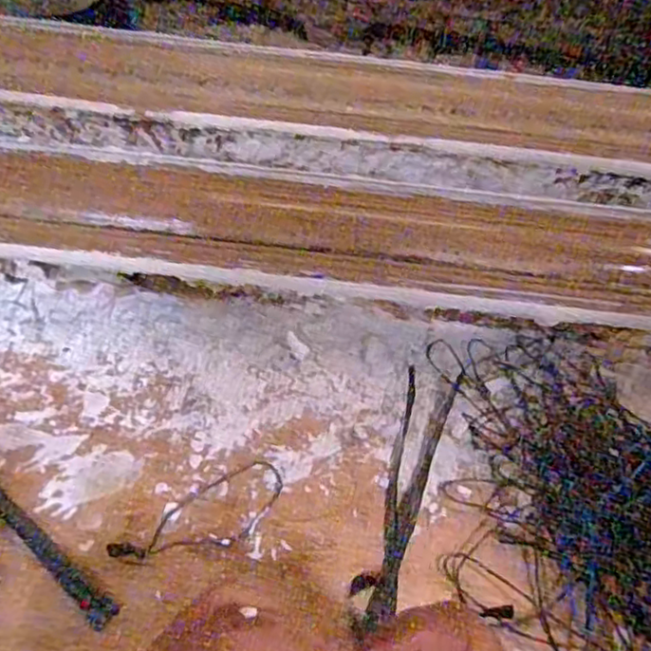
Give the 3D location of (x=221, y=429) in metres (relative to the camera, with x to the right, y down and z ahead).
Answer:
(-0.069, 0.069, 0.435)

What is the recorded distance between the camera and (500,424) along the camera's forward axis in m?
0.45

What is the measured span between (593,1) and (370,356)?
1226 mm

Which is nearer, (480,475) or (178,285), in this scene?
(480,475)

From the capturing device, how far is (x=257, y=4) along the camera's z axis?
4.469ft

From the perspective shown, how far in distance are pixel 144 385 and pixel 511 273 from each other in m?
0.28

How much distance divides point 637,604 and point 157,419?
312mm

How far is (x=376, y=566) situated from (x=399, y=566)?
0.044 ft

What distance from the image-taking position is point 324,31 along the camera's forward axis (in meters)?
1.41

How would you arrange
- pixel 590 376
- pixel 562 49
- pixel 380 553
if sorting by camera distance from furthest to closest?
pixel 562 49 → pixel 590 376 → pixel 380 553

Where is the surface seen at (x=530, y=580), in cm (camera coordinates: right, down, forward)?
(11.9, 14.9, 38.3)

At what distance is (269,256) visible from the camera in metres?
0.48

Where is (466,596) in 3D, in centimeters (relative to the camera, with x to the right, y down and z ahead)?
(8.1, 15.5, 37.6)

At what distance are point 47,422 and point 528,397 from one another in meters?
0.33

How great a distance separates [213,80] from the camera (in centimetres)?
64.3

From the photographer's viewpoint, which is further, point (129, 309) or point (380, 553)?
point (129, 309)

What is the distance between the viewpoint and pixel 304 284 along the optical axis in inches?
18.67

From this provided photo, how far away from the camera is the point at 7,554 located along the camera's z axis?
37.1cm

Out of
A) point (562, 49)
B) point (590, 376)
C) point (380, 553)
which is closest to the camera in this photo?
point (380, 553)

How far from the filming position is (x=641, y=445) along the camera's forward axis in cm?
43.9

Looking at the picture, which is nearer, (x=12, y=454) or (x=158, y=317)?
(x=12, y=454)

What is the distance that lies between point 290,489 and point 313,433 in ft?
0.14

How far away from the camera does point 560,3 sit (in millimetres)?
1356
